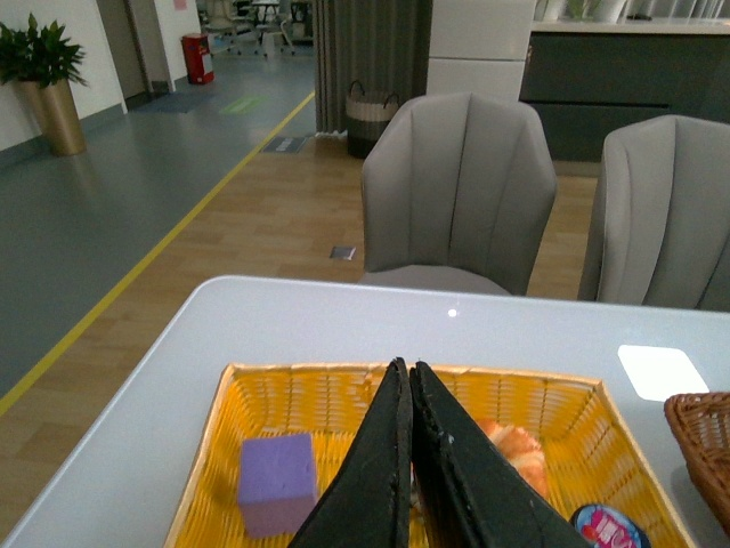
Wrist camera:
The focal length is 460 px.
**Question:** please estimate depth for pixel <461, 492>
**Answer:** roughly 6.3 centimetres

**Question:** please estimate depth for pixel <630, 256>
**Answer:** roughly 92.3 centimetres

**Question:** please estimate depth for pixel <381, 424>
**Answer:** roughly 7.6 centimetres

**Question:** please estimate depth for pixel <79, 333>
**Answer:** roughly 175.3 centimetres

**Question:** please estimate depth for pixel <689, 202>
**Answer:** roughly 89.4 centimetres

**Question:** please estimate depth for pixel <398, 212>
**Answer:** roughly 103.8 centimetres

